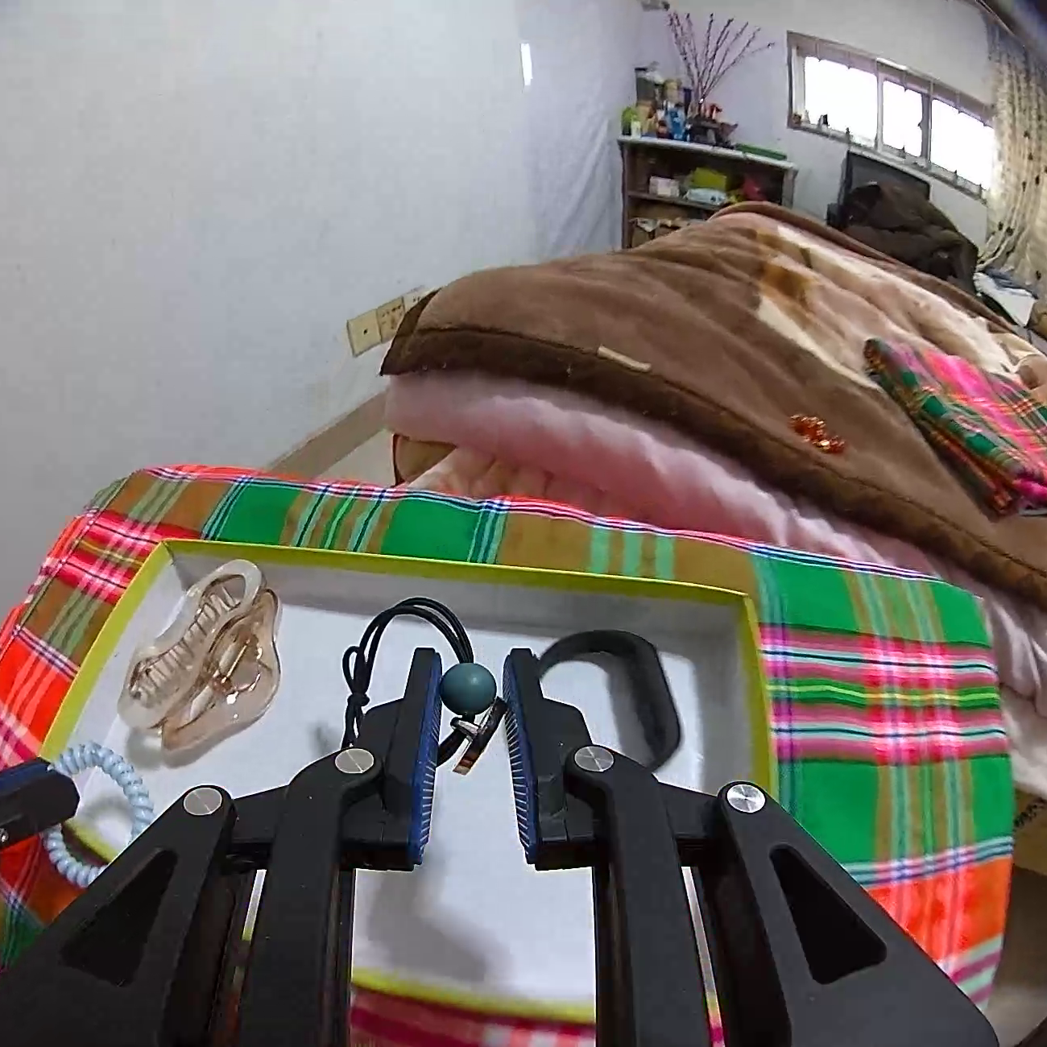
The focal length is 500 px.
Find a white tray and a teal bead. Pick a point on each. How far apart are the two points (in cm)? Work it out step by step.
White tray: pixel (473, 929), depth ≈ 12.6 cm
Teal bead: pixel (469, 689), depth ≈ 11.0 cm
Offset in the image plane ≈ 9.3 cm
Depth offset = 12.6 - 11.0 = 1.6 cm
Distance = √(offset in the image plane² + depth offset²) = √(9.3² + 1.6²) = 9.4 cm
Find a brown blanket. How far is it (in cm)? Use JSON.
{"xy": [733, 324], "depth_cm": 39.6}
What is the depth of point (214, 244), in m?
0.68
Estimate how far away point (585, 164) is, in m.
1.40
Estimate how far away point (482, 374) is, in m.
0.37
